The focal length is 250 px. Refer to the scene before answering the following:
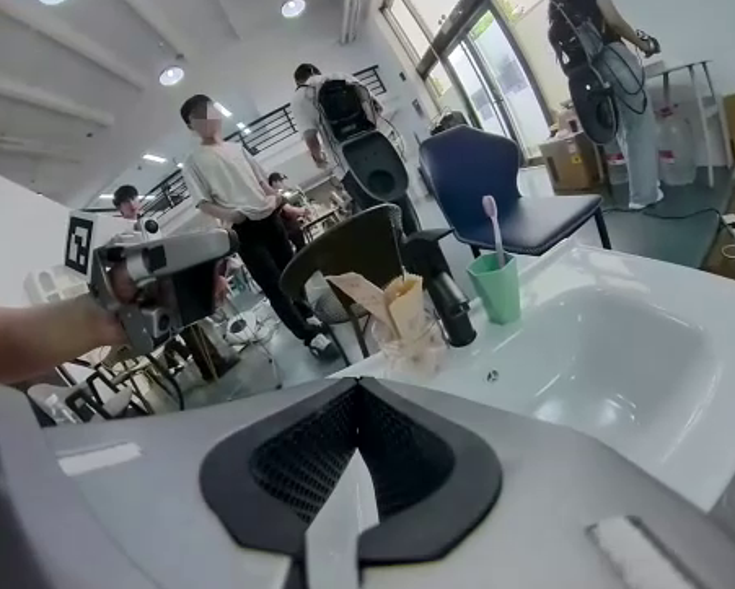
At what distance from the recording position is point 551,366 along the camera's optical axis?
0.297 meters

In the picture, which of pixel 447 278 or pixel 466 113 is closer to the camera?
pixel 447 278

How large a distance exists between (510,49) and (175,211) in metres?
7.467

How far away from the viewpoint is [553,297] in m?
0.329

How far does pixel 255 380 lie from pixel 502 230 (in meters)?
1.670

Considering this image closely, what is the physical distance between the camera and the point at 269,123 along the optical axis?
15.715 ft

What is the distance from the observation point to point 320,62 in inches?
165.22

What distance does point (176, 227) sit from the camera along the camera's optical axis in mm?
5123

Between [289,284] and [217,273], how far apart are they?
58.7 centimetres

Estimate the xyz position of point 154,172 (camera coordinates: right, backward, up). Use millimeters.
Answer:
(-5817, -4852, 3084)

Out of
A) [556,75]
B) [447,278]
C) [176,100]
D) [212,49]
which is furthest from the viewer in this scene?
[176,100]

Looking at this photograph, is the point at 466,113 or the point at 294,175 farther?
the point at 294,175

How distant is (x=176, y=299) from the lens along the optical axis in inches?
8.76

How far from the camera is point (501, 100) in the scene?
266.4cm

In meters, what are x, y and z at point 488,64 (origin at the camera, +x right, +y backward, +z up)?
(1.786, -2.414, 3.240)

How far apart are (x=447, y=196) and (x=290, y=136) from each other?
18.351ft

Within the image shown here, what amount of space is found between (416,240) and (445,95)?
510.1cm

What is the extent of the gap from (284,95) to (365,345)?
21.021ft

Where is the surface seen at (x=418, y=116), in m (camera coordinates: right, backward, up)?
(1.092, -4.326, 3.715)

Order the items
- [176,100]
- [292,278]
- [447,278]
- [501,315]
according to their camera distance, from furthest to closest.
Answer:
[176,100] → [292,278] → [501,315] → [447,278]

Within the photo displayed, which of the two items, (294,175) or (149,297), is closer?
(149,297)

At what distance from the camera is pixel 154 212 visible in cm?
518.7

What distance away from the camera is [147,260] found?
0.178 meters
